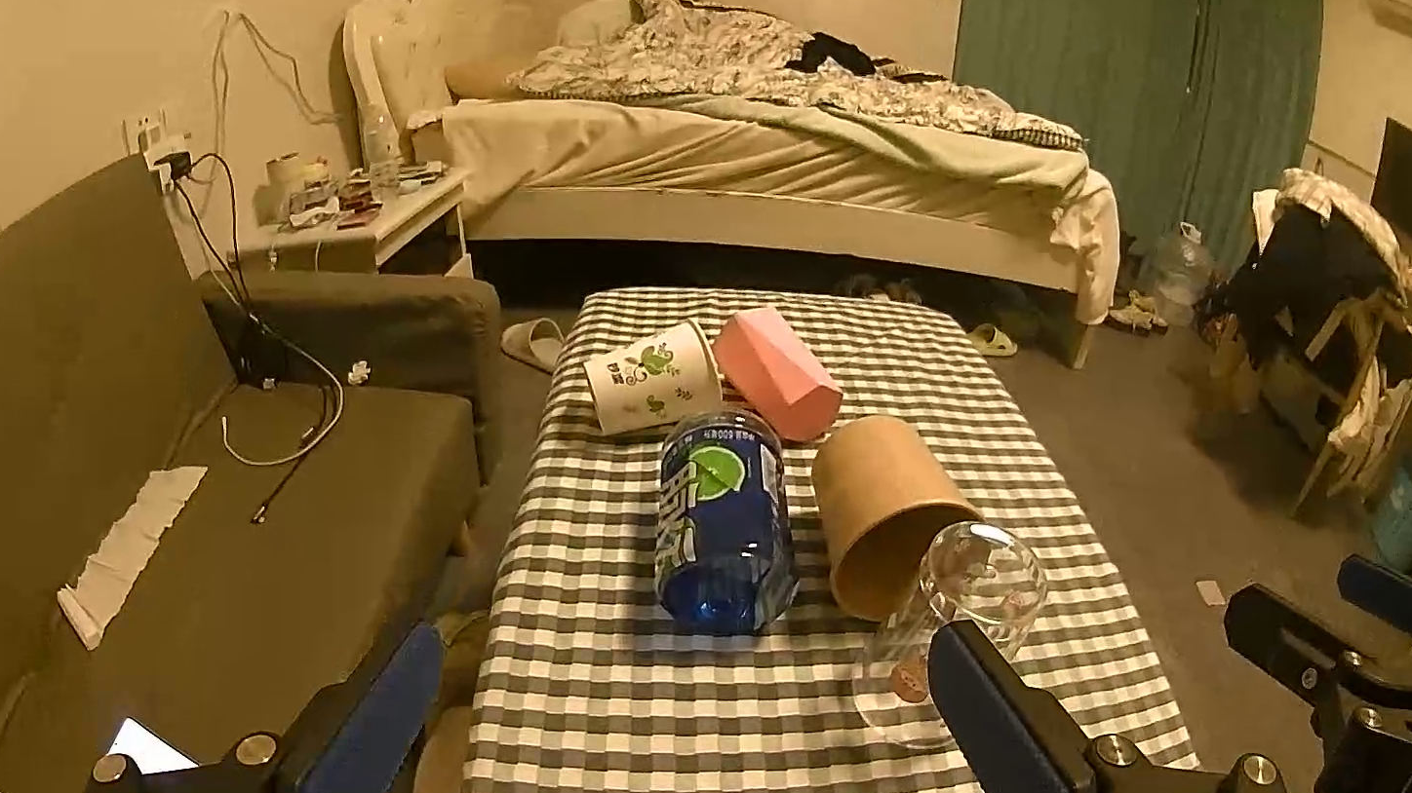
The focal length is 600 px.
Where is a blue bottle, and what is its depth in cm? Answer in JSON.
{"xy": [725, 536], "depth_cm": 26.5}
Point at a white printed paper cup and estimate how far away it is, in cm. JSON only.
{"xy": [654, 382], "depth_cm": 37.9}
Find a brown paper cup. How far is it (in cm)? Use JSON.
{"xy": [882, 492], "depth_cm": 27.2}
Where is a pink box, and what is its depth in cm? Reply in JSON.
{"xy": [763, 356], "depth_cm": 40.8}
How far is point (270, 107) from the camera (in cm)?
89.4
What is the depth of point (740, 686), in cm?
27.1
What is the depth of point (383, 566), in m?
0.572
